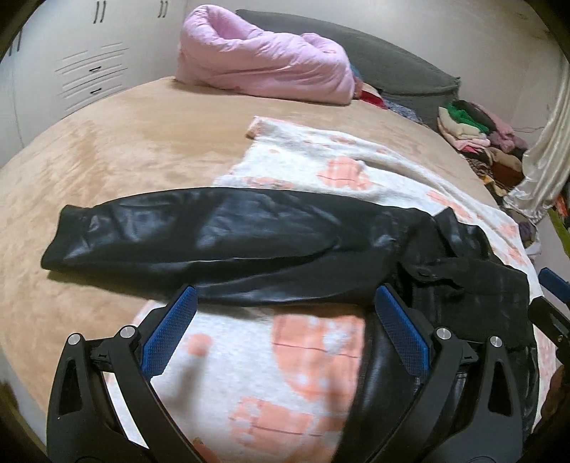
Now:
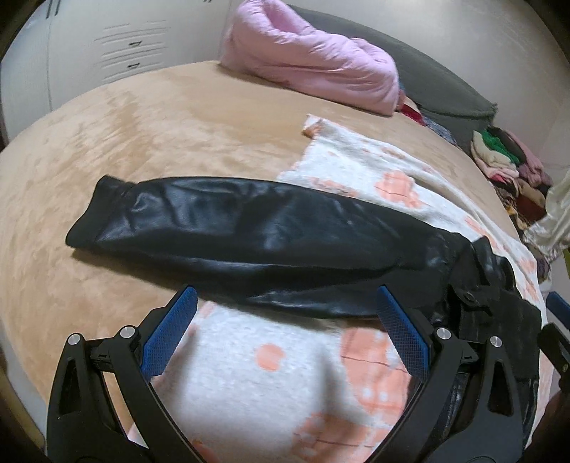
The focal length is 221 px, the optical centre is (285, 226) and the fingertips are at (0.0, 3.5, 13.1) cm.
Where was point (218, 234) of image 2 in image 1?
[156, 241]
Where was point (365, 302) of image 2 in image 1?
[294, 289]
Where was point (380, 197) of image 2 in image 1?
[321, 185]
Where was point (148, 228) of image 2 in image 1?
[100, 244]
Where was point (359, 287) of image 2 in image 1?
[285, 275]
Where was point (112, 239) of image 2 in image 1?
[74, 257]
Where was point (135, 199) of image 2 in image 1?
[90, 222]
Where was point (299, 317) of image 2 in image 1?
[229, 308]
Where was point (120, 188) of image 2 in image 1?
[78, 214]
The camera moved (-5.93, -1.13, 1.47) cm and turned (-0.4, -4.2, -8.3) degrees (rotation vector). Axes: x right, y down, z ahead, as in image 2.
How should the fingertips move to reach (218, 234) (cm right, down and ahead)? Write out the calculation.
Match in image 1: (156, 241)
Lens distortion: too large to triangulate
Depth by eye ≈ 18.9 cm
Right of the camera ≈ -5.9 cm
Down from the camera ≈ 0.7 cm
Offset = (right, down, depth) − fingertips = (-5.9, 0.7, 18.9) − (0.0, 3.5, 13.1) = (-5.9, -2.8, 5.8) cm
If I closed now, would that point be between the fingertips? no
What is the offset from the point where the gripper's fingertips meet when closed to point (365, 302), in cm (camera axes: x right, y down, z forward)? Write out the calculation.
Match in image 1: (294, 289)
Lens distortion: too large to triangulate
Depth by eye ≈ 17.4 cm
Right of the camera ≈ 7.0 cm
Down from the camera ≈ 6.6 cm
Offset = (right, down, depth) − fingertips = (7.0, 6.6, 17.4) − (0.0, 3.5, 13.1) = (7.0, 3.1, 4.3) cm
If I closed now, would that point be between the fingertips? no
